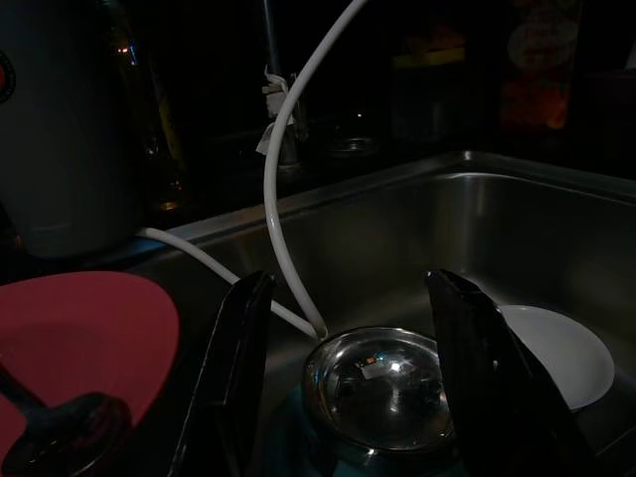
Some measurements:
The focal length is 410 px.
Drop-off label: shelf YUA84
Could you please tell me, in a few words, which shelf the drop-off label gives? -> Shelf YUA84
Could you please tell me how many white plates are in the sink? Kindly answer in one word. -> One
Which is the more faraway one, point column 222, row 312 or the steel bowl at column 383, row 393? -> steel bowl at column 383, row 393
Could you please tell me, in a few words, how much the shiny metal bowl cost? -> Sorry, the photo can't show that.
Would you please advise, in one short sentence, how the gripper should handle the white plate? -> Grip it gently by the rim and lift it slowly so it doesn't slip or knock the sink.
